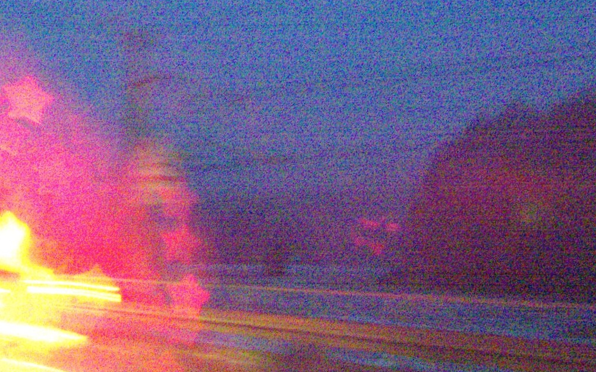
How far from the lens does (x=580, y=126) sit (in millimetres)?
50721

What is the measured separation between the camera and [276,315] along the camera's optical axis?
696 centimetres

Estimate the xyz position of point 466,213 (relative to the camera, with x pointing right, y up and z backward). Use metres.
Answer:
(17.69, -3.08, -66.91)

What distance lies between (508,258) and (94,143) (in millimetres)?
57100

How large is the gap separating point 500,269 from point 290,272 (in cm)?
5681

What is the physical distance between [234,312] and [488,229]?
5051cm

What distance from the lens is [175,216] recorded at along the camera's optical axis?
8.91 m

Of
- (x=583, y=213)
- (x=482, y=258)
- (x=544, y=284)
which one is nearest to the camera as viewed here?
(x=583, y=213)

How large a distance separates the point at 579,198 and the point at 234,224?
43.8 meters

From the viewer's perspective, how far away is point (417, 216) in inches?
2942

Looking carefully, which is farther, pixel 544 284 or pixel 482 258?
pixel 482 258

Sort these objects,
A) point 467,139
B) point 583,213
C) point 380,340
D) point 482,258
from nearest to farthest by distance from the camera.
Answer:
point 380,340 < point 583,213 < point 482,258 < point 467,139

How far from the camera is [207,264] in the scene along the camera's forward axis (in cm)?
861

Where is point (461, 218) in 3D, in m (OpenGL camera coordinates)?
(17.06, -3.46, -66.41)

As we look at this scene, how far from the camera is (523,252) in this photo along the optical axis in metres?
52.4

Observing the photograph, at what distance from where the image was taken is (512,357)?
71.5 ft

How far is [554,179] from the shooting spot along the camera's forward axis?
49.1 m

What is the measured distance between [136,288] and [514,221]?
52490 mm

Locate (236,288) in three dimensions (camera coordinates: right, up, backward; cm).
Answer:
(-93, -150, -874)

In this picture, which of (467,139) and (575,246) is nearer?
(575,246)

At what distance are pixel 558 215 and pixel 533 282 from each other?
1048cm

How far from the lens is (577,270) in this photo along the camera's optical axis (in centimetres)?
4521

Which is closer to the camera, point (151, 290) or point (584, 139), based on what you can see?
point (151, 290)
